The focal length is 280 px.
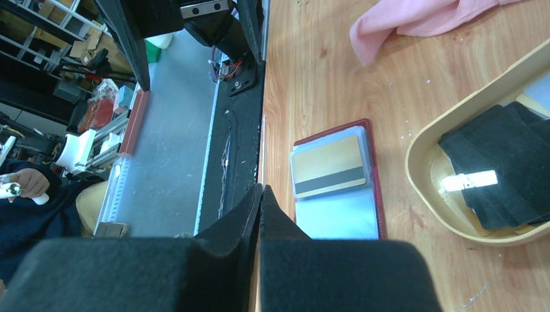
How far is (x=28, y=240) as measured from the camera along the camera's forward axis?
84.3 cm

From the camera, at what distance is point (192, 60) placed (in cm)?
69.7

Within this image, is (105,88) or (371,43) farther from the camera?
(105,88)

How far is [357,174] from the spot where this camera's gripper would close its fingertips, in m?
0.168

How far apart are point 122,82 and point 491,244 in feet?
12.209

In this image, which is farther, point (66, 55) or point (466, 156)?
point (66, 55)

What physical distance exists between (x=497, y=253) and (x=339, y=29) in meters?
0.329

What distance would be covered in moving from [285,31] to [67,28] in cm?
458.0

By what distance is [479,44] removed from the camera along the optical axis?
0.886 ft

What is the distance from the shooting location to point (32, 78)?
12.371ft

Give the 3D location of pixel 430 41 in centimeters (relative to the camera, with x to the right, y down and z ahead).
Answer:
(17.4, -12.5, 30.5)

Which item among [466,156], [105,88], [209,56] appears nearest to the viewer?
[466,156]

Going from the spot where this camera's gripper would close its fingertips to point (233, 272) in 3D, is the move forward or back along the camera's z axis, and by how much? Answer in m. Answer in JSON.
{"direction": "back", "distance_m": 0.101}

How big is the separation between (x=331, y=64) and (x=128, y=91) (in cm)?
305.0

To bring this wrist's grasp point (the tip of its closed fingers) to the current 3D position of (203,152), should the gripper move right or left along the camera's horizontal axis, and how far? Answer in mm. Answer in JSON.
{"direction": "left", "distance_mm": 123}

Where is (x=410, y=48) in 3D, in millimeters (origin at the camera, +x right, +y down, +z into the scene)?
(158, -122, 318)

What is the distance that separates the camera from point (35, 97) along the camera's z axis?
3600mm

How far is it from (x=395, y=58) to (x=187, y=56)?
22.42 inches

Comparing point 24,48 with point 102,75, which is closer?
point 102,75

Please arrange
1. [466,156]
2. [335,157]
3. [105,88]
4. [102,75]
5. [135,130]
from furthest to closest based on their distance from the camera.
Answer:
[105,88] > [102,75] > [135,130] > [335,157] > [466,156]

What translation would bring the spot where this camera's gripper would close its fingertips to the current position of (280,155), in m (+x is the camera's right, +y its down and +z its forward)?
(0.017, -0.018, 0.245)

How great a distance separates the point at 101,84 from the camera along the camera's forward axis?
3.464 m

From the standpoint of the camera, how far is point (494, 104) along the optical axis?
0.757 ft

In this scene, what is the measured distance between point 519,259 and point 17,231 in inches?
45.42

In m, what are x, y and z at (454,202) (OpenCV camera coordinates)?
(0.155, 0.041, 0.235)

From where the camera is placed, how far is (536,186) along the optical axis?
195 millimetres

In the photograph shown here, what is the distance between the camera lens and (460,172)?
22.8 centimetres
